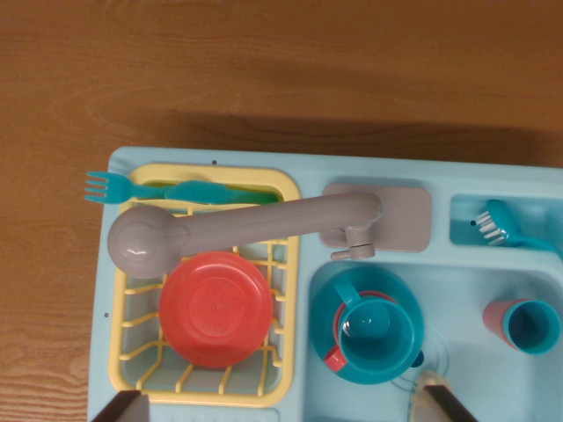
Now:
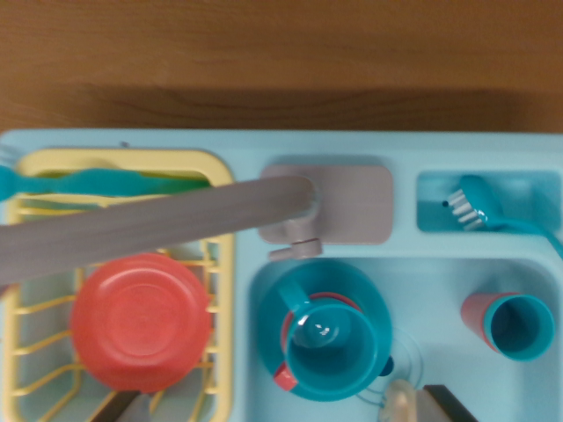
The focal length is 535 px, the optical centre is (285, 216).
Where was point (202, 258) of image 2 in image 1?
[267, 258]
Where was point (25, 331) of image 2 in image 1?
[129, 309]
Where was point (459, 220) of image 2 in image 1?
[485, 236]
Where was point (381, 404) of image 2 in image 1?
[412, 390]
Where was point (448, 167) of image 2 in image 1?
[477, 192]
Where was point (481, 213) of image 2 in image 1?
[503, 231]
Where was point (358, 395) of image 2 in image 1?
[392, 381]
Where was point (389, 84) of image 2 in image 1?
[426, 120]
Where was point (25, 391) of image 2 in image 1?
[127, 357]
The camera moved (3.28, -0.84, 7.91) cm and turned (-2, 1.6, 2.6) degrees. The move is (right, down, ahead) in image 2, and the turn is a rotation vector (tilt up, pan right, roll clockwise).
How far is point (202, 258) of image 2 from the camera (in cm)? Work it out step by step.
In image 1: (267, 258)
Lens distortion: small
Corrected for the turn = (267, 258) rotated by (2, -1.6, -2.6) degrees = (254, 240)
Parallax in x = 254 − 202 = 52 px
Pixels from centre = 254 − 285 = -31 px
Depth = (focal length × move right − pixels from centre × move ahead) ÷ parallax = (535 × 3.28 − (-31) × 7.91) ÷ 52 = (1754.8 − (-245.21)) ÷ 52 = 2000.01 ÷ 52 = 38.5 cm
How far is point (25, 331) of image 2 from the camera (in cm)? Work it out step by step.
In image 1: (129, 309)
Lens distortion: small
Corrected for the turn = (129, 309) rotated by (2, -1.6, -2.6) degrees = (118, 298)
Parallax in x = 118 − 25 = 93 px
Pixels from centre = 118 − 285 = -167 px
Depth = (focal length × move right − pixels from centre × move ahead) ÷ parallax = (535 × 3.28 − (-167) × 7.91) ÷ 93 = (1754.8 − (-1320.97)) ÷ 93 = 3075.77 ÷ 93 = 33.1 cm
